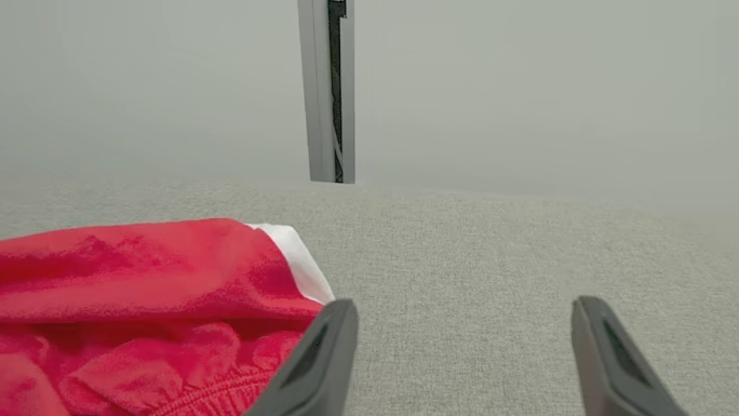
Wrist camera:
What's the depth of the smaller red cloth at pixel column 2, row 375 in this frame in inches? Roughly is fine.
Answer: 8
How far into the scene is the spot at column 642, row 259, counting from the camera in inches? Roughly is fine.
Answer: 14
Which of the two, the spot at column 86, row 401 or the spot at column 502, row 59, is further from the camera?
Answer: spot at column 502, row 59
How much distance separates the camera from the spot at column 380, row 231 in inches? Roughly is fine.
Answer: 15
